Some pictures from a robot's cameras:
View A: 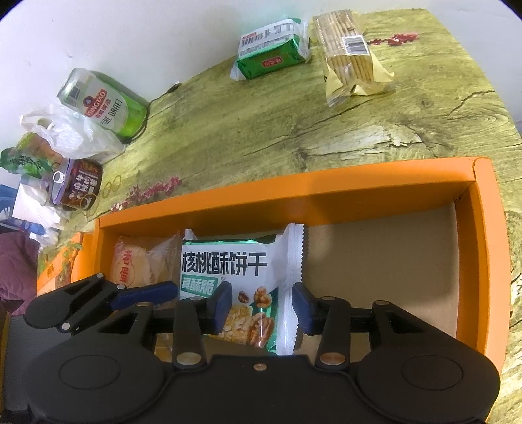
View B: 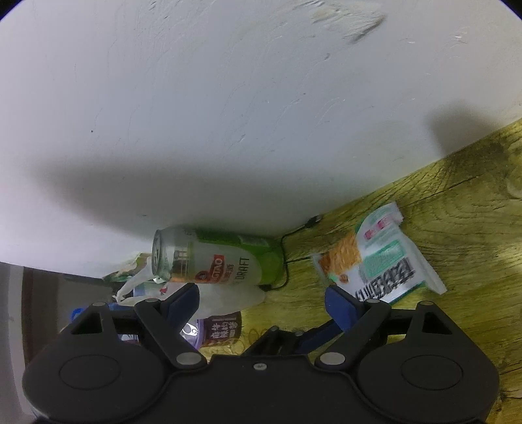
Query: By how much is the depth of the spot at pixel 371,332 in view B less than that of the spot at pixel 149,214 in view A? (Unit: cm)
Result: 13.4 centimeters.
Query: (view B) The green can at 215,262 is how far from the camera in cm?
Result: 26.4 centimeters.
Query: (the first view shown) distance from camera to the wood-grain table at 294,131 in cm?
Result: 21.2 centimeters.
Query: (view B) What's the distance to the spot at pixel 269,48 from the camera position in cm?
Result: 8.3 centimeters.
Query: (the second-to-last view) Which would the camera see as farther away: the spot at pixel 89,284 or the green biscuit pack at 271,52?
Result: The green biscuit pack at 271,52.
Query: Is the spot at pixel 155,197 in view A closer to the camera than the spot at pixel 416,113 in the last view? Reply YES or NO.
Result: NO.
